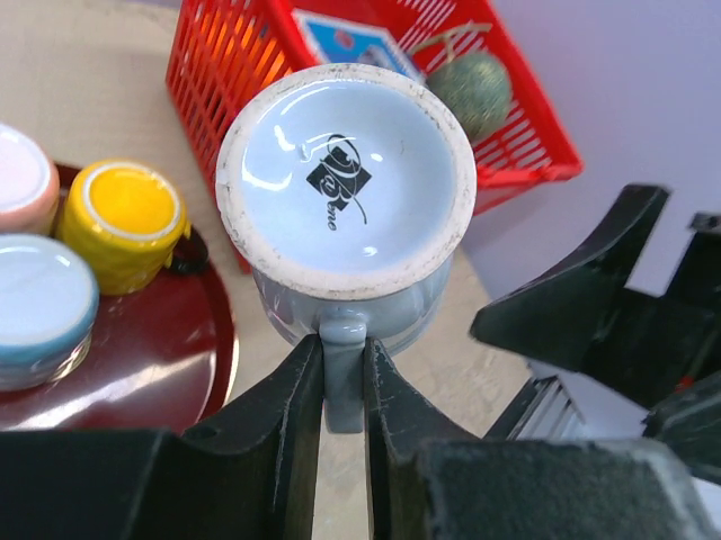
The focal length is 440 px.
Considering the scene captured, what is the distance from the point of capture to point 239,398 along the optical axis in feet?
0.298

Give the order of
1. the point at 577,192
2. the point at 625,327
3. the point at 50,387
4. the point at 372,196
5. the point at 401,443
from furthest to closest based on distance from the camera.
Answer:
the point at 577,192 → the point at 50,387 → the point at 625,327 → the point at 372,196 → the point at 401,443

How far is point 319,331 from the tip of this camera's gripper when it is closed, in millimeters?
16

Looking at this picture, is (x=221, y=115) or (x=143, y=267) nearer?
(x=143, y=267)

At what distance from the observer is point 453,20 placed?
64.9cm

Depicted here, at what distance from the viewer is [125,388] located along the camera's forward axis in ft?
1.165

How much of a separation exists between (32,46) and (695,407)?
57.9cm

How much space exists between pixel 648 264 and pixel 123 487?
740 millimetres

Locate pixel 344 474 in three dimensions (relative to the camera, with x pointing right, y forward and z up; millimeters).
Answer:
(-24, 452, -208)

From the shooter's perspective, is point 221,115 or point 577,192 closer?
point 221,115

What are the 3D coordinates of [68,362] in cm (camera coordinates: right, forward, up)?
(-22.5, 32.6, -6.7)

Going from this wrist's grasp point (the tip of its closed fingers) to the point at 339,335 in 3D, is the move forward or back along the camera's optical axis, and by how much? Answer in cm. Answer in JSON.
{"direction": "back", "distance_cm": 2.1}

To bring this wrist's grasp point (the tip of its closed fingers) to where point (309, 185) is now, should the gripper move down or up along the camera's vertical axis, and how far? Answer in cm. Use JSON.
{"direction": "up", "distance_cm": 4.8}

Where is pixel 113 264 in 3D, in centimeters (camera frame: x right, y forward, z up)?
(-19.5, 33.3, 0.7)

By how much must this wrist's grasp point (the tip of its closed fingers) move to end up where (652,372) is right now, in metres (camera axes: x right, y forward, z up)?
(0.134, 0.043, -0.019)

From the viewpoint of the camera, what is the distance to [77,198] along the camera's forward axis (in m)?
0.308

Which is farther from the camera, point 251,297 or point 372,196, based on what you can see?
point 251,297

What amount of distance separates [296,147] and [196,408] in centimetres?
33.3

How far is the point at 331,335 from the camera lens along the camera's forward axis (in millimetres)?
127

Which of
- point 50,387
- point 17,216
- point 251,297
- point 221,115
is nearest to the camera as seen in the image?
point 17,216

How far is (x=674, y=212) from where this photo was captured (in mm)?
599

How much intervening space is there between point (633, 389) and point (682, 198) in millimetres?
526

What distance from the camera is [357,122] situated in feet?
0.395

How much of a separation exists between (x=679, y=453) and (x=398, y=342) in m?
0.084

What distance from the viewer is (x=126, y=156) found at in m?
0.441

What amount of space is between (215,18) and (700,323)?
1.399ft

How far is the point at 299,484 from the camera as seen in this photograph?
84 mm
